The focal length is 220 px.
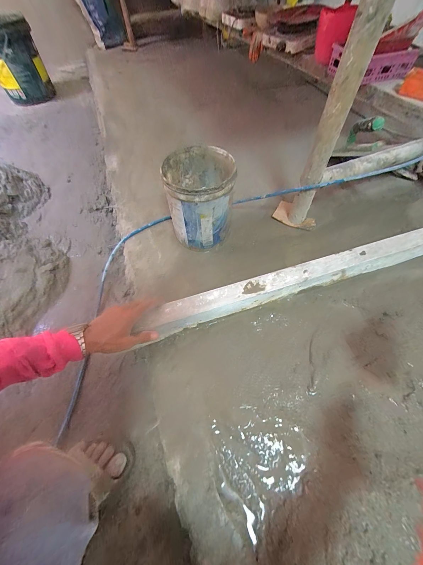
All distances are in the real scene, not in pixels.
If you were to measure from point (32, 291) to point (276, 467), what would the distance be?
703 millimetres

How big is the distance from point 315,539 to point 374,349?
333mm

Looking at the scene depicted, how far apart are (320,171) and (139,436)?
2.369 ft

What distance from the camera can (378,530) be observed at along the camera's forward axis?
12.78 inches

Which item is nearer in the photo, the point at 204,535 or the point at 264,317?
the point at 204,535

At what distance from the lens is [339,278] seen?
1.768ft

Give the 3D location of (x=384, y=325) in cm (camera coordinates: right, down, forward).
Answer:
(38.5, 9.5, 49.6)

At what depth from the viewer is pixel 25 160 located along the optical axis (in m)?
1.028

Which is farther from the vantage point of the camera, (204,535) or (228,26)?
(228,26)

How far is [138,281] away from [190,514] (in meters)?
0.472

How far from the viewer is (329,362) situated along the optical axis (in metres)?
0.455

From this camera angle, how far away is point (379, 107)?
2.299 ft

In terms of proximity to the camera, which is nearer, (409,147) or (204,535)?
(204,535)

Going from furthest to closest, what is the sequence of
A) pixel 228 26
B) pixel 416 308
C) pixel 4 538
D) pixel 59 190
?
pixel 228 26 → pixel 59 190 → pixel 416 308 → pixel 4 538

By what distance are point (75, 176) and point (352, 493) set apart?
1.235 metres

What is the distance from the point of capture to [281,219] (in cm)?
68.3

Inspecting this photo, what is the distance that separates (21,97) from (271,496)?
1988 mm

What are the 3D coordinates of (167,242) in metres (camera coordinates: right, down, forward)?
(-0.130, -0.119, 0.664)

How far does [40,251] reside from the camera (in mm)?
686

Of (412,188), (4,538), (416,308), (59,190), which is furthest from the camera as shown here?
(59,190)

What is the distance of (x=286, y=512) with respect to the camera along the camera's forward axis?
1.160ft

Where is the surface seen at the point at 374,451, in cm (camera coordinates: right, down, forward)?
(28.1, 28.9, 38.3)

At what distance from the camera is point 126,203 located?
740 millimetres
